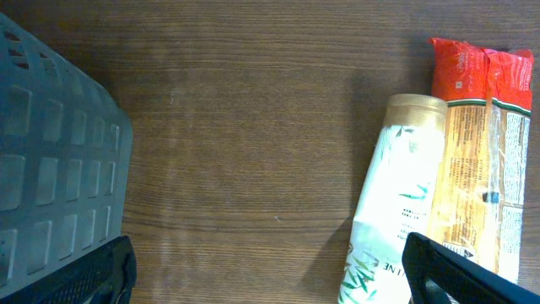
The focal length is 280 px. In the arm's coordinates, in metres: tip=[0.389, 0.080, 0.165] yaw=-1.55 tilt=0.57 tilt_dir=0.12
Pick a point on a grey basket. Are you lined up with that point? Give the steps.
Grey basket: pixel (66, 126)
Where the gripper would land: (280, 207)
Gap right in the picture ≈ -0.131 m
Gap up in the picture ≈ 0.057 m
Picture right, in the arm's axes = (cos(yaw), sin(yaw)) = (cos(-1.55), sin(-1.55)) = (0.021, -1.000)
Picture up, in the arm's axes = (-sin(yaw), cos(yaw)) = (1.000, 0.021)
Move = gap right · picture right + gap up · picture up = -0.131 · (0.021, -1.000) + 0.057 · (1.000, 0.021) = (0.054, 0.132) m
New position = tip + move = (0.389, 0.080) + (0.054, 0.132) = (0.443, 0.212) m
Distance to move = √(0.054² + 0.132²) = 0.143 m
Lined up (within 0.02 m)? 0.143 ≥ 0.02, so no
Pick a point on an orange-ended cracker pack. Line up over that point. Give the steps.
Orange-ended cracker pack: pixel (483, 76)
Where the gripper would land: (280, 207)
Gap right in the picture ≈ 0.172 m
Gap up in the picture ≈ 0.113 m
Picture right, in the arm's axes = (cos(yaw), sin(yaw)) = (cos(-1.55), sin(-1.55)) = (0.021, -1.000)
Picture up, in the arm's axes = (-sin(yaw), cos(yaw)) = (1.000, 0.021)
Move = gap right · picture right + gap up · picture up = 0.172 · (0.021, -1.000) + 0.113 · (1.000, 0.021) = (0.117, -0.170) m
New position = tip + move = (0.389, 0.080) + (0.117, -0.170) = (0.506, -0.090) m
Distance to move = √(0.117² + (-0.170)²) = 0.206 m
Lined up before the move (within 0.02 m)? 0.206 ≥ 0.02, so no
